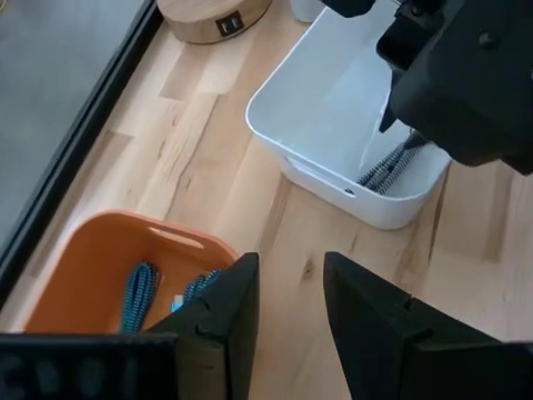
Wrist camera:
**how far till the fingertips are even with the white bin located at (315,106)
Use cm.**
24.1

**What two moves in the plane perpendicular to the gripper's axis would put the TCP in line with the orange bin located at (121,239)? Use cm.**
left by 11.9 / down by 7.0

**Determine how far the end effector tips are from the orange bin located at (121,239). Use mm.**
214

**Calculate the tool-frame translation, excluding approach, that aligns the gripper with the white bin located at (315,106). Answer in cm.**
right by 4.3 / up by 2.7

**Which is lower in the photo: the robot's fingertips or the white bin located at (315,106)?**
the robot's fingertips

